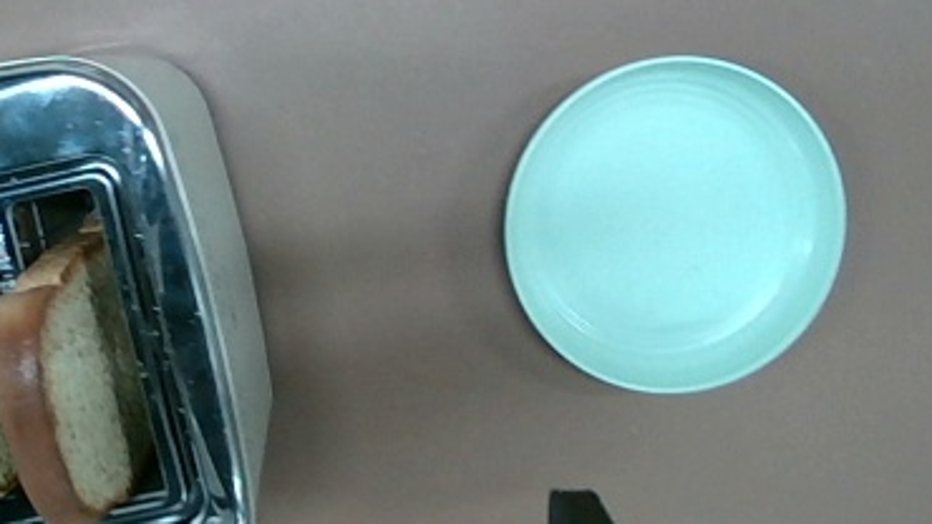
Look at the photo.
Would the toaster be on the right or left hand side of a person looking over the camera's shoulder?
Left.

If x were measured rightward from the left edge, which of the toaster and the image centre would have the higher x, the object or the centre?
The centre.

